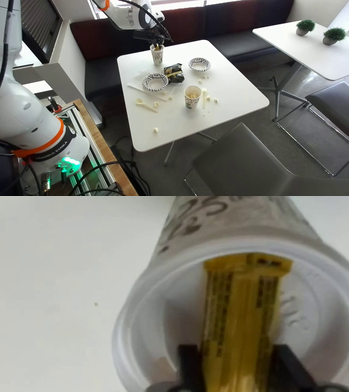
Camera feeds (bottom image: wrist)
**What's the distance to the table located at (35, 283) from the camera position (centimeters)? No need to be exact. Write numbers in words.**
twenty-nine centimetres

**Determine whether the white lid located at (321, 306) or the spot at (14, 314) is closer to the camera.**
the white lid located at (321, 306)

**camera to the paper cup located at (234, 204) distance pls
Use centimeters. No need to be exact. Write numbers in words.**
sixteen centimetres

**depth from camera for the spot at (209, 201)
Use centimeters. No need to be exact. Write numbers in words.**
seventeen centimetres

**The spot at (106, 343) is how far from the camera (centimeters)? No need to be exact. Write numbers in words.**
thirty-one centimetres

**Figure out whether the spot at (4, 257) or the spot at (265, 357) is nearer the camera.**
the spot at (265, 357)

